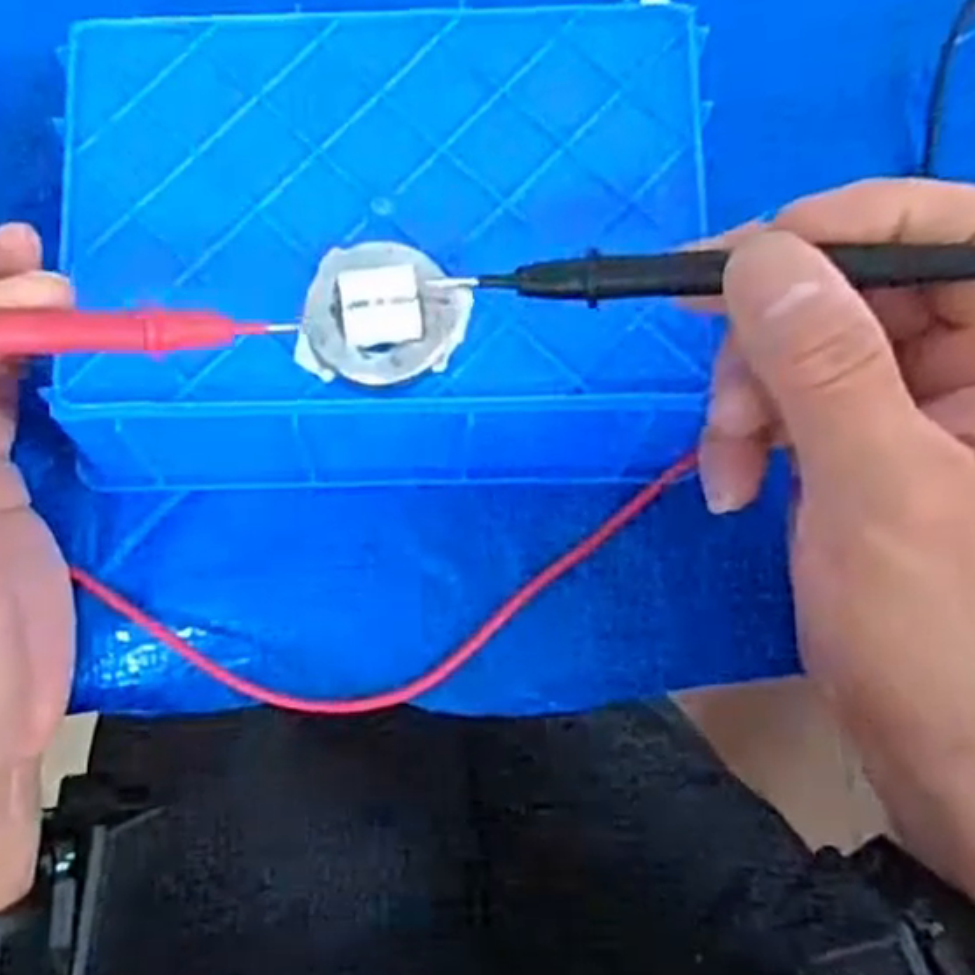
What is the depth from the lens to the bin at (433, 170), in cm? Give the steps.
Opposite edges: (59, 234), (702, 234)
True size across the line of sight ≈ 19.4 cm
Size in pixels = 702 - 59 = 643 px
Focal length ≈ 1150 px
Depth = focal length * true size / size in pixels = 1150 * 19.4 / 643 = 34.7 cm
